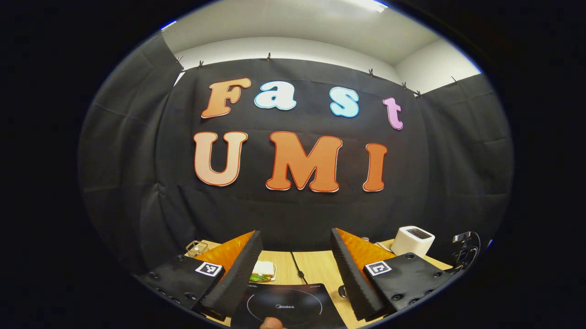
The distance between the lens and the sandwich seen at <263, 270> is 40 cm.
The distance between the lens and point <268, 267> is 43 cm.
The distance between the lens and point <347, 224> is 67 cm.
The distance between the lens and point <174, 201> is 58 cm.
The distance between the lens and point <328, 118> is 70 cm.
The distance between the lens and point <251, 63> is 73 cm.
